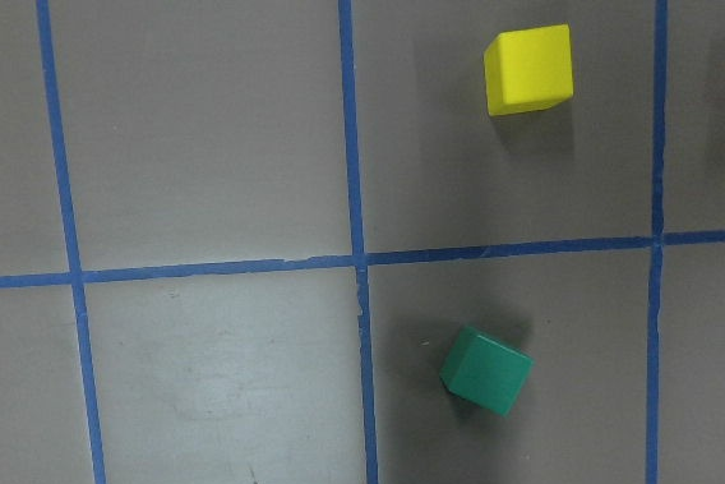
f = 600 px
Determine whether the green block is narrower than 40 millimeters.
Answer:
No.
